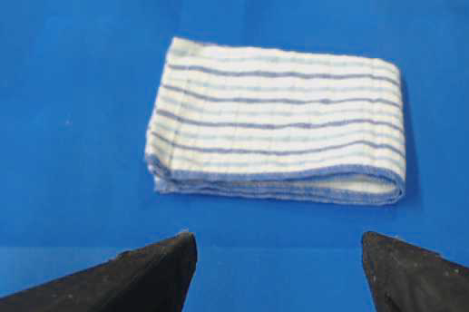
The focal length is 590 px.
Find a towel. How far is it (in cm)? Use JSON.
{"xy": [277, 121], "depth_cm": 42.2}
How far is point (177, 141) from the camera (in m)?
0.404
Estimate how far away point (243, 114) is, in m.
0.426
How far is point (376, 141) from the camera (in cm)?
39.6
